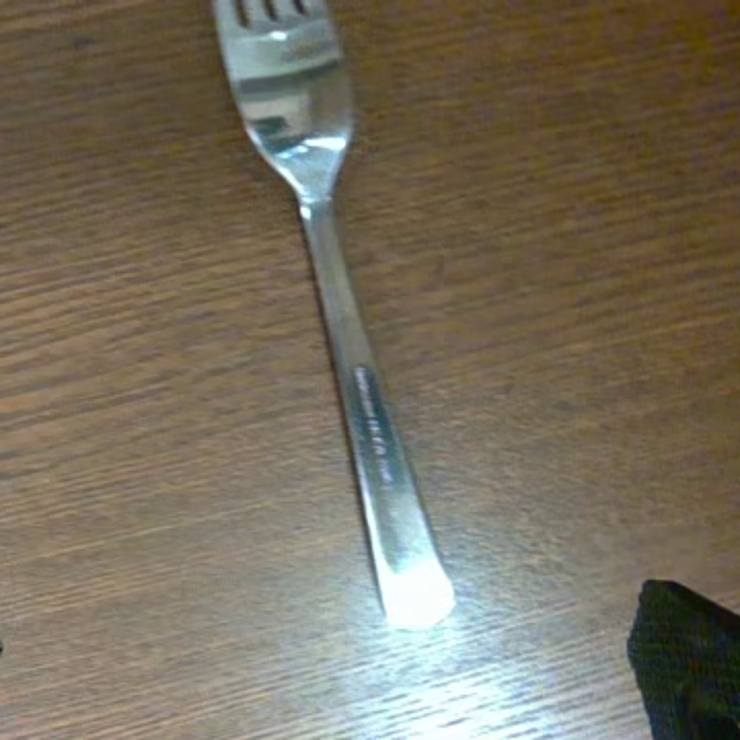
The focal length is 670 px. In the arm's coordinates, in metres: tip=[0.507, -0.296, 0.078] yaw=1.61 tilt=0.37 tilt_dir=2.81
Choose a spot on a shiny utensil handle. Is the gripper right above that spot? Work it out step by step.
Shiny utensil handle: pixel (416, 586)
Where the gripper would land: (263, 475)
Error right in the image ≈ 0.042 m
Error up in the image ≈ -0.033 m
Image right, in the arm's axes = (cos(yaw), sin(yaw)) = (cos(1.61), sin(1.61)) = (-0.039, 0.999)
Image up, in the arm's axes = (-sin(yaw), cos(yaw)) = (-0.999, -0.039)
Move = error right · image right + error up · image up = 0.042 · (-0.039, 0.999) + (-0.033) · (-0.999, -0.039) = (0.031, 0.043) m
Goal = tip + move = (0.507, -0.296) + (0.031, 0.043) = (0.538, -0.253) m
Distance to move = √(0.031² + 0.043²) = 0.053 m
Lined up (within 0.02 m)? 0.053 ≥ 0.02, so no
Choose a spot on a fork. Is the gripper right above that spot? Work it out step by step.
Fork: pixel (282, 54)
Where the gripper would land: (263, 475)
Error right in the image ≈ 0.003 m
Error up in the image ≈ 0.102 m
Image right, in the arm's axes = (cos(yaw), sin(yaw)) = (cos(1.61), sin(1.61)) = (-0.039, 0.999)
Image up, in the arm's axes = (-sin(yaw), cos(yaw)) = (-0.999, -0.039)
Move = error right · image right + error up · image up = 0.003 · (-0.039, 0.999) + 0.102 · (-0.999, -0.039) = (-0.102, -0.001) m
Goal = tip + move = (0.507, -0.296) + (-0.102, -0.001) = (0.405, -0.297) m
Distance to move = √((-0.102)² + (-0.001)²) = 0.102 m
Lined up (within 0.02 m)? 0.102 ≥ 0.02, so no
